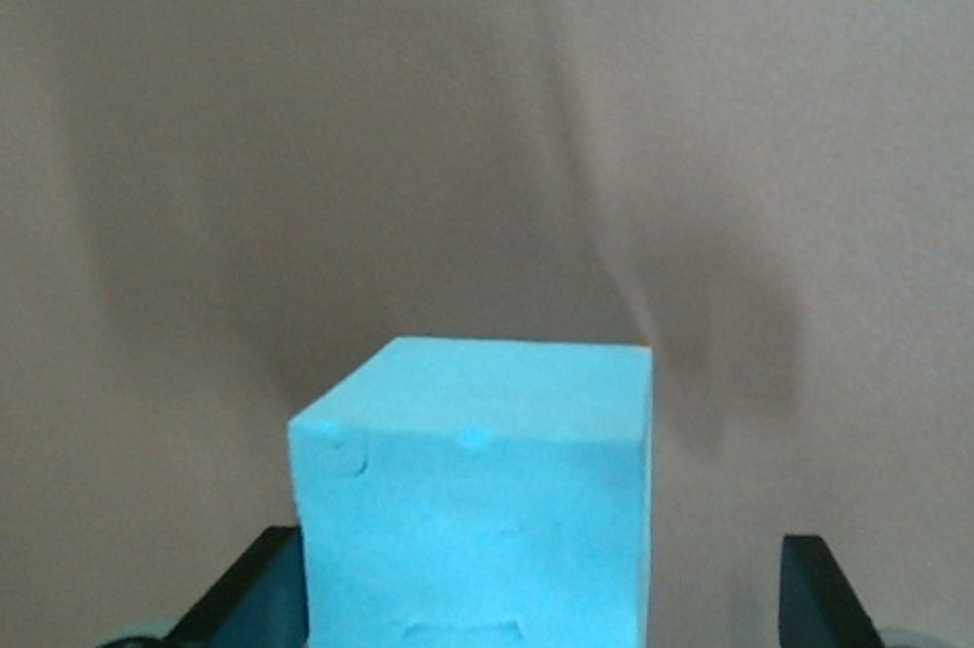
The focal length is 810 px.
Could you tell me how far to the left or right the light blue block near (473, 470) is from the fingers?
It comes to 1.0 cm to the left.
